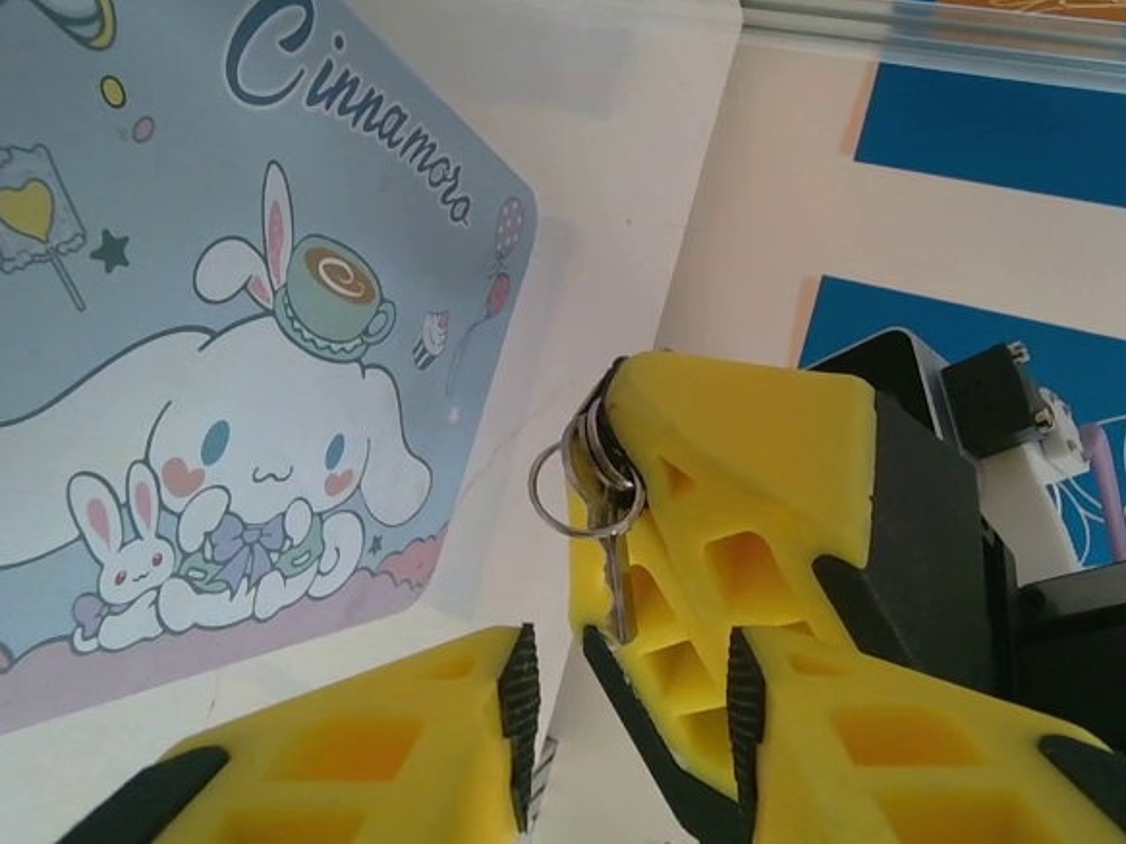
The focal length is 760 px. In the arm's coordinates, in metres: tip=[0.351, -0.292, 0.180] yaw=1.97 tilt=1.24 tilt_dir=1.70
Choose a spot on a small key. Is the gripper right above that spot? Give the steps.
Small key: at (617, 588)
Going straight down, the gripper lands at: (106, 485)
Error right in the image ≈ 0.014 m
Error up in the image ≈ -0.008 m
Image right, in the arm's axes = (cos(yaw), sin(yaw)) = (cos(1.97), sin(1.97)) = (-0.389, 0.921)
Image up, in the arm's axes = (-sin(yaw), cos(yaw)) = (-0.921, -0.389)
Move = error right × image right + error up × image up = 0.014 × (-0.389, 0.921) + (-0.008) × (-0.921, -0.389) = (0.002, 0.016) m
Goal = tip + move = (0.351, -0.292) + (0.002, 0.016) = (0.353, -0.276) m
Distance to move = √(0.002² + 0.016²) = 0.016 m
Lined up (within 0.02 m)? 0.016 < 0.02, so yes
